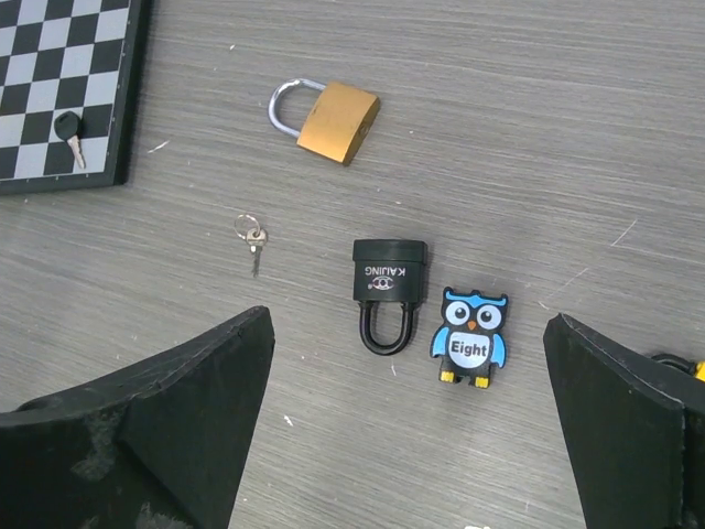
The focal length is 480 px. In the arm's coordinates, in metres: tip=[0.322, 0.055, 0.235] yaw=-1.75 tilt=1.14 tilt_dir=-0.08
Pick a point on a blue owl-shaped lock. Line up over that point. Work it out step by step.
Blue owl-shaped lock: pixel (468, 344)
Where the gripper would land: (474, 358)
Offset right in the image ≈ -0.004 m
Offset up in the image ≈ 0.010 m
Image right, in the arm's axes = (cos(yaw), sin(yaw)) = (cos(-1.75), sin(-1.75)) = (-0.178, -0.984)
Image up, in the arm's axes = (-sin(yaw), cos(yaw)) = (0.984, -0.178)
Move = offset right * image right + offset up * image up = -0.004 * (-0.178, -0.984) + 0.010 * (0.984, -0.178) = (0.011, 0.002) m
New position = tip + move = (0.322, 0.055) + (0.011, 0.002) = (0.333, 0.057) m
Distance to move = sqrt(0.011^2 + 0.002^2) = 0.011 m
Lined up already (within 0.02 m)? 0.011 < 0.02, so yes
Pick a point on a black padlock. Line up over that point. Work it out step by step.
Black padlock: pixel (390, 259)
Where the gripper would land: (474, 358)
Offset right in the image ≈ -0.060 m
Offset up in the image ≈ 0.073 m
Image right, in the arm's axes = (cos(yaw), sin(yaw)) = (cos(-1.75), sin(-1.75)) = (-0.178, -0.984)
Image up, in the arm's axes = (-sin(yaw), cos(yaw)) = (0.984, -0.178)
Move = offset right * image right + offset up * image up = -0.060 * (-0.178, -0.984) + 0.073 * (0.984, -0.178) = (0.083, 0.046) m
New position = tip + move = (0.322, 0.055) + (0.083, 0.046) = (0.405, 0.101) m
Distance to move = sqrt(0.083^2 + 0.046^2) = 0.095 m
Lined up already (within 0.02 m)? 0.095 >= 0.02, so no
